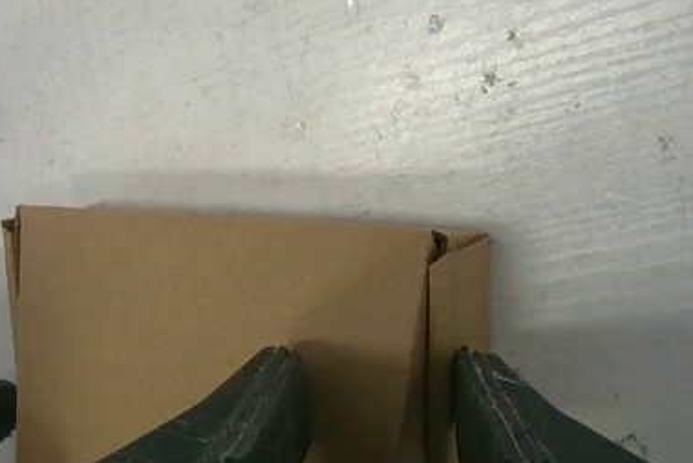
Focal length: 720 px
Q1. Tell me how far the end effector's fingertips are from the brown cardboard paper box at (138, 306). Give it in m.
A1. 0.060 m

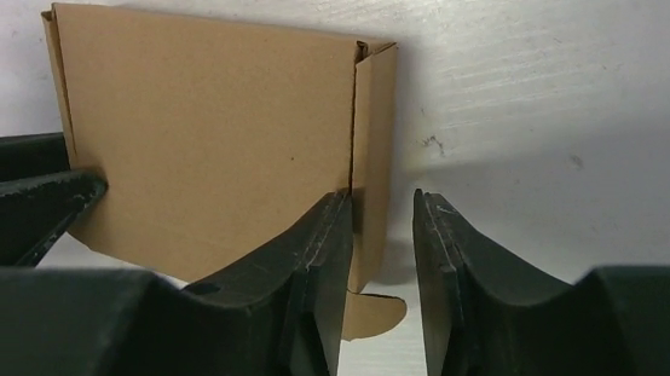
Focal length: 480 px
Q2. Tell me how far the end effector's fingertips are from the brown cardboard paper box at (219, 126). Give it in m.
A2. 0.056 m

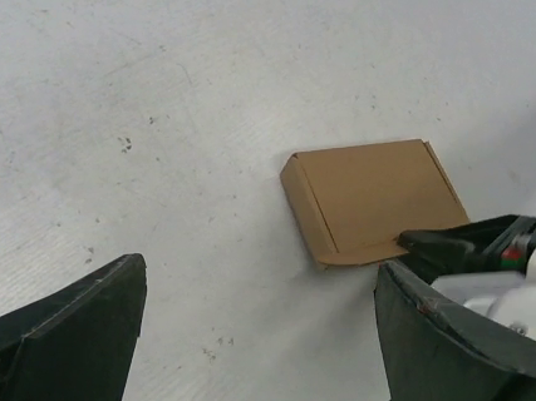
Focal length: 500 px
Q3. Tell me how far the end effector's fingertips are from the box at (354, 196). Give it in m.
A3. 0.222 m

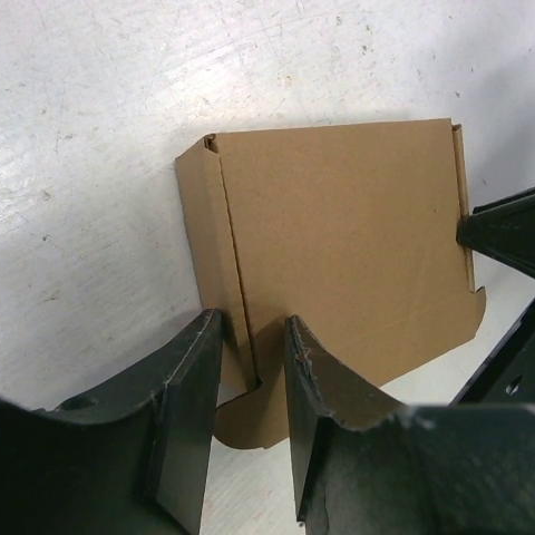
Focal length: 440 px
Q4. Tell me how far the end effector's fingertips are from the brown cardboard paper box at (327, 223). Give it in m.
A4. 0.045 m

